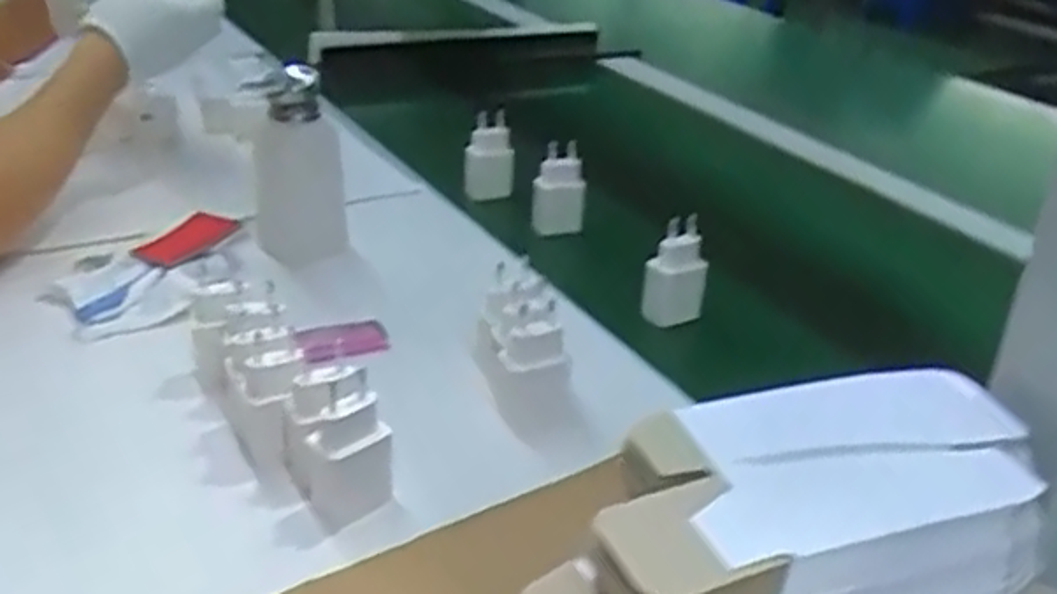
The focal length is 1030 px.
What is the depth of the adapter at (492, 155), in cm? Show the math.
Edge pixels: (485, 110), (485, 201)
Physical span: about 8.4 cm
Span in the image = 201 - 110 = 91 px
Depth = focal length * physical span / span in the image = 1030 * 8.4 / 91 = 95.1 cm
